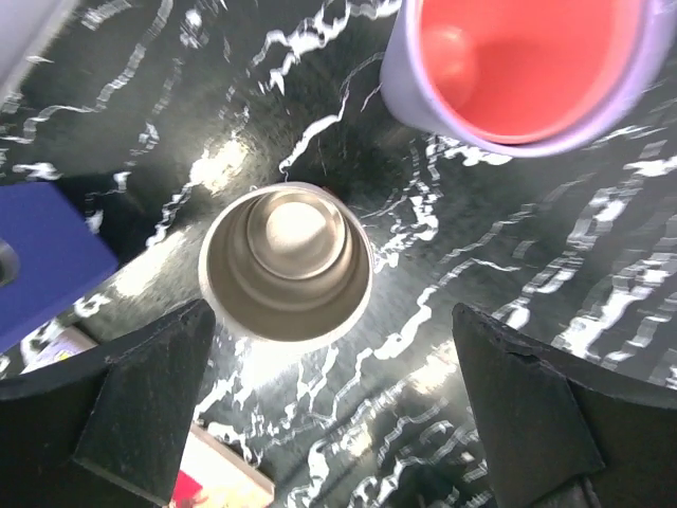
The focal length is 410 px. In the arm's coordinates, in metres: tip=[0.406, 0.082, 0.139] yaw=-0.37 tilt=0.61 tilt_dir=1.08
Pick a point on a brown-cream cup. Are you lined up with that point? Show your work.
Brown-cream cup: pixel (286, 277)
Where the gripper would land if it went straight down: (322, 243)
Offset right in the image ~ -0.022 m
Offset up in the image ~ -0.019 m
Image right, in the arm's axes = (cos(yaw), sin(yaw)) = (cos(-0.37), sin(-0.37)) = (0.932, -0.362)
Image up, in the arm's axes = (-sin(yaw), cos(yaw)) = (0.362, 0.932)
Move = offset right * image right + offset up * image up = -0.022 * (0.932, -0.362) + (-0.019) * (0.362, 0.932) = (-0.027, -0.010) m
Target = tip + move = (0.406, 0.082) + (-0.027, -0.010) = (0.379, 0.072) m
Length of the move = sqrt((-0.027)**2 + (-0.010)**2) = 0.029 m
Lined up (within 0.02 m)? 0.029 >= 0.02, so no
